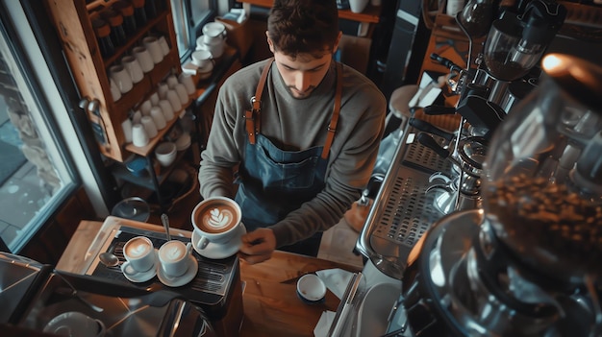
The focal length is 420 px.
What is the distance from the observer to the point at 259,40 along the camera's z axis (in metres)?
3.10

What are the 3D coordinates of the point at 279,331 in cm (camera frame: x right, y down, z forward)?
(-6, 47, 121)

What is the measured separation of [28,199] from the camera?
7.32 feet

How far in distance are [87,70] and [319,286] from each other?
1279 mm

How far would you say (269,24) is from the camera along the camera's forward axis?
1101mm

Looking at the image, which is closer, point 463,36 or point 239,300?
point 239,300

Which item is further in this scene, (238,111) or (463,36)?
(463,36)

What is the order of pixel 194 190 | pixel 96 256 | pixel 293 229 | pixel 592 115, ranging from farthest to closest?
pixel 194 190, pixel 293 229, pixel 96 256, pixel 592 115

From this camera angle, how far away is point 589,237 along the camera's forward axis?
1.39ft

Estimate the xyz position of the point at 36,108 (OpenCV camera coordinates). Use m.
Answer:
(-1.18, -0.27, 1.88)

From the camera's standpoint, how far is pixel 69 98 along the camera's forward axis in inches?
71.9

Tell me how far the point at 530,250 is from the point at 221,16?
116 inches

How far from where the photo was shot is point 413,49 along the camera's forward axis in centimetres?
288

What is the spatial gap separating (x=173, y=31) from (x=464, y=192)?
172 cm

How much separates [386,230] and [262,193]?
0.55 metres

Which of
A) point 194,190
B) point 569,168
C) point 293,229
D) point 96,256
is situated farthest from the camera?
point 194,190

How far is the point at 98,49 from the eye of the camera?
1681 millimetres

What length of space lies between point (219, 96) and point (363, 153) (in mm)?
486

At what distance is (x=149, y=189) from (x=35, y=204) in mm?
585

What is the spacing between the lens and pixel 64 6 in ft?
4.99

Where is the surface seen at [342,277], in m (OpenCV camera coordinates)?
(0.13, 0.35, 1.33)

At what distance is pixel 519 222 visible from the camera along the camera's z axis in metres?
0.44

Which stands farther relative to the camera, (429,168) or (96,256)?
(429,168)
